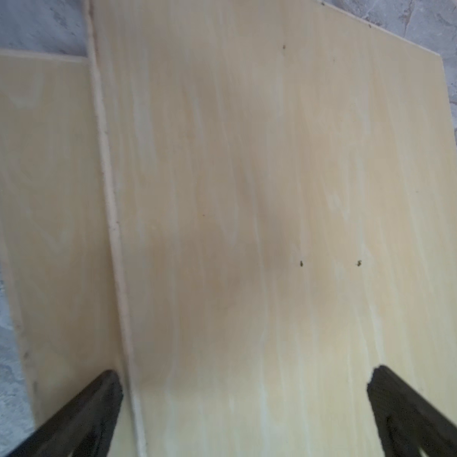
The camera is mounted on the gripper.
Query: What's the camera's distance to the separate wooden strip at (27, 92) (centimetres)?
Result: 9.4
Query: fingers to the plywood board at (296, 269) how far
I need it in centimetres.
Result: 6.2
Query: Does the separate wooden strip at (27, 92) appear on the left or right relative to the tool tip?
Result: left
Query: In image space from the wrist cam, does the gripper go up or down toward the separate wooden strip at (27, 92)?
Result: up
